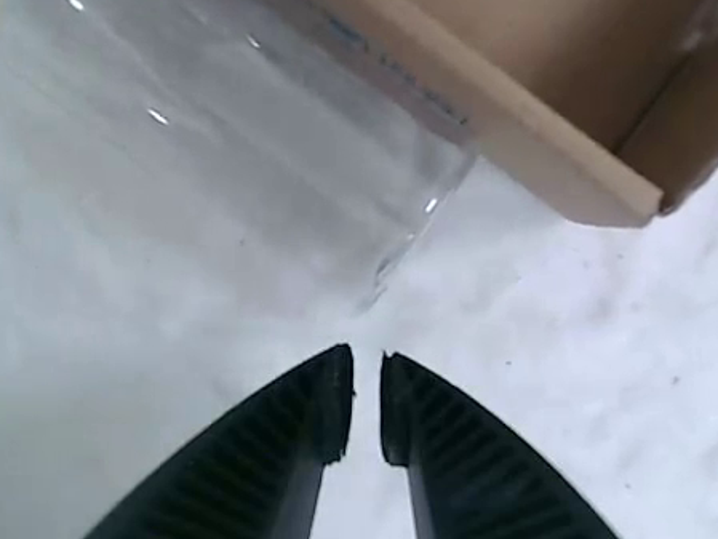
1. Along the viewing direction, how far away is the spot at pixel x=117, y=435? Tell me briefly.
The spot at pixel x=117, y=435 sits about 0.174 meters away.
2. What is the true 3D distance from the spot at pixel x=427, y=467 to the spot at pixel x=509, y=287? Tell me briefly.
Estimated: 0.072 meters.
3. How much distance separates the camera from the spot at pixel x=427, y=467? Tell me briefly.
Maybe 0.106 meters.
4. How far back from the lens is the spot at pixel x=509, y=287? Tell me briefly.
0.169 meters.
5. Where along the depth axis is the spot at pixel x=85, y=511, counting from the camera? Tell me briefly.
About 0.174 meters.
